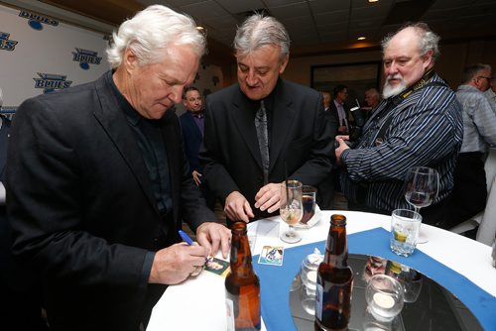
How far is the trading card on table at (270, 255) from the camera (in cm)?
105.0
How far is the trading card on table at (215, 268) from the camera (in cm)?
98.8
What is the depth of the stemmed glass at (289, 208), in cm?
109.9
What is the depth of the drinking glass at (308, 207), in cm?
120.6
